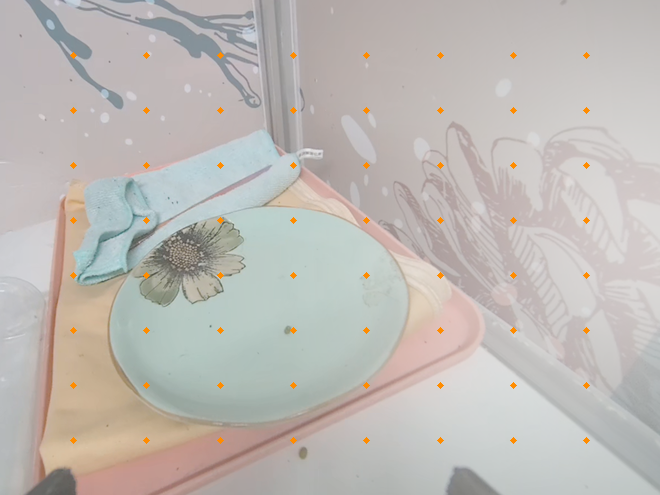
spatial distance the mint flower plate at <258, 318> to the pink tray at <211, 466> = 92mm
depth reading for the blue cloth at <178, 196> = 386mm
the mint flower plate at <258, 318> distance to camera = 249mm
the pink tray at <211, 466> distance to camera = 180mm
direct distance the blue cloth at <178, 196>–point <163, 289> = 150mm
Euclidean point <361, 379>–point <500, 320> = 184mm
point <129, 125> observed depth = 431mm
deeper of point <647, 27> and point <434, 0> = Point <434, 0>
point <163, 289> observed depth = 266mm
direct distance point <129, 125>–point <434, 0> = 344mm
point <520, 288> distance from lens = 320mm
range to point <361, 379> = 198mm
